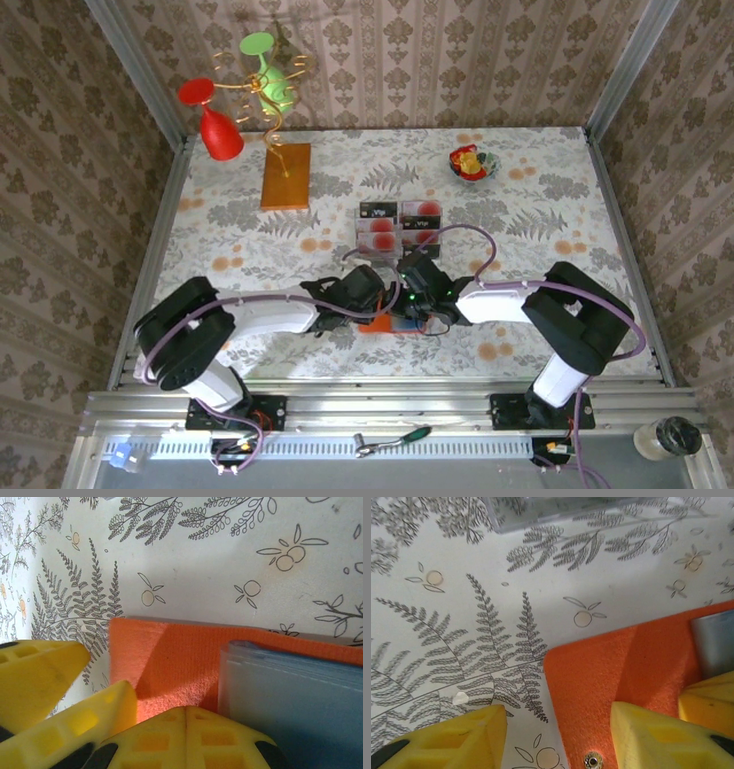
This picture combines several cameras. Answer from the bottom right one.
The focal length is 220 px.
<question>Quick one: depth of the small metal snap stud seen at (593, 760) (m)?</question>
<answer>approx. 0.100 m</answer>
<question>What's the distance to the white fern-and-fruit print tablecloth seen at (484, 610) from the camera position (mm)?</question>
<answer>approx. 105 mm</answer>
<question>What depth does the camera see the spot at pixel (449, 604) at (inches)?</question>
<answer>approx. 4.1 in</answer>
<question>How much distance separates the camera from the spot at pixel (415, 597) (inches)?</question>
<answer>approx. 4.1 in</answer>
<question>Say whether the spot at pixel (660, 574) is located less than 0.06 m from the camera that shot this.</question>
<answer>no</answer>
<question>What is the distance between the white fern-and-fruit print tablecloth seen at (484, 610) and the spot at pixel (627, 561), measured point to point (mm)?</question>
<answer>approx. 74 mm</answer>
